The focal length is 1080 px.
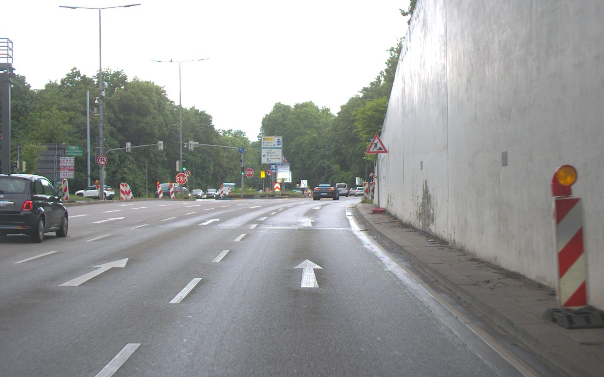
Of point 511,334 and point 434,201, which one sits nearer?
point 511,334

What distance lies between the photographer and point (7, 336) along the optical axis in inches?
378

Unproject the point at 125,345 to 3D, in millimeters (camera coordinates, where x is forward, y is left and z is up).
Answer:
(9319, 1508, -1381)

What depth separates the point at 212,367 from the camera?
8.38 meters

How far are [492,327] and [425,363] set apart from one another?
2.28m

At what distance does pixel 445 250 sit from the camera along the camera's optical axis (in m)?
19.5

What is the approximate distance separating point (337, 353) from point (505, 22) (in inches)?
344

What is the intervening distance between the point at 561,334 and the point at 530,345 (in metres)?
0.29

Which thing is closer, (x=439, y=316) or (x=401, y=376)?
(x=401, y=376)

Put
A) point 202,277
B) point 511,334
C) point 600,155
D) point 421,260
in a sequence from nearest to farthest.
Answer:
1. point 511,334
2. point 600,155
3. point 202,277
4. point 421,260

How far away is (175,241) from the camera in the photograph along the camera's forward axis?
22760 mm

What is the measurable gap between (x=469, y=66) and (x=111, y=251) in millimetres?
7347

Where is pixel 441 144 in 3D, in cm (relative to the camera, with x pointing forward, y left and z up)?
(2416, -317, 89)

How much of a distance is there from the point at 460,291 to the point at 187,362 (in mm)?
6133

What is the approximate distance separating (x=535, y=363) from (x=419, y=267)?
889 cm

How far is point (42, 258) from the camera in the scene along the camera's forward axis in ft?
57.9

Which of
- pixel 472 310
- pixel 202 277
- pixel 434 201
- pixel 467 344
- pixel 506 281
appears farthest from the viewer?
pixel 434 201

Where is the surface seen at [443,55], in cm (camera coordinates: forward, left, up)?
(2368, -315, 283)

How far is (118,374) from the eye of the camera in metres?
7.88

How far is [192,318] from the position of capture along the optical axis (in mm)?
10998

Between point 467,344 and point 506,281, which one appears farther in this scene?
point 506,281

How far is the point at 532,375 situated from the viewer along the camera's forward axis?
8.19 meters

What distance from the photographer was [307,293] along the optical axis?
1351 cm
